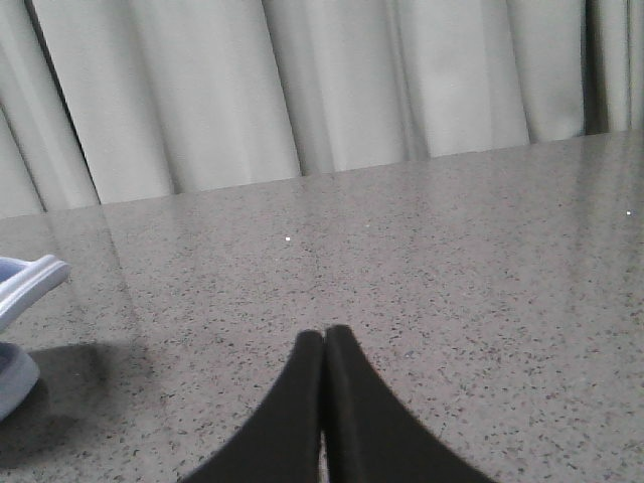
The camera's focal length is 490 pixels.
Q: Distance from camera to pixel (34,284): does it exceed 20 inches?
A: no
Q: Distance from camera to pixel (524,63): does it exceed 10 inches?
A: yes
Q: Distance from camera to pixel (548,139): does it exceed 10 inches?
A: yes
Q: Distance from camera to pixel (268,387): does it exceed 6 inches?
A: yes
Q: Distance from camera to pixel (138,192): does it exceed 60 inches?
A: no
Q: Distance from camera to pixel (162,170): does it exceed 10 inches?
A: yes
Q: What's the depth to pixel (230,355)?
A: Estimated at 11.4 inches.
